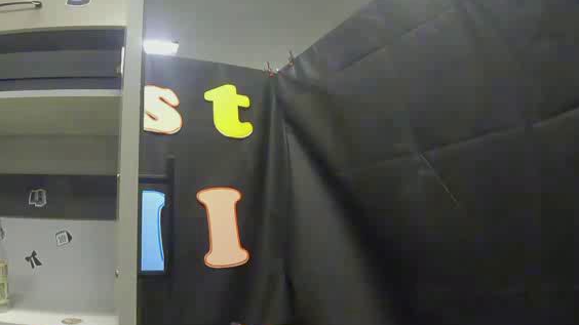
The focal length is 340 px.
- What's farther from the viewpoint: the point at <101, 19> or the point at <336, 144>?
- The point at <336, 144>.
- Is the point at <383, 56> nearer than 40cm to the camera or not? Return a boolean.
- False
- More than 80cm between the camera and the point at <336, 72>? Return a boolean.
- True
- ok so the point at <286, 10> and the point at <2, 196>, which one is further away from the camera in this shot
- The point at <286, 10>.
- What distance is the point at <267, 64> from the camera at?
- Approx. 171.6cm.
